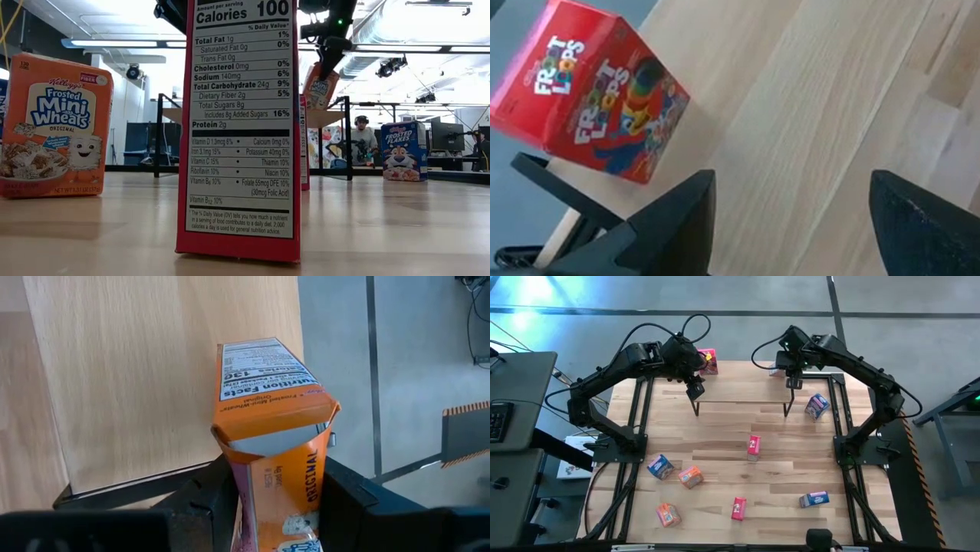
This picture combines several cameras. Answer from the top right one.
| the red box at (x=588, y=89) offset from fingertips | 93mm left, then 2mm up, then 91mm forward |
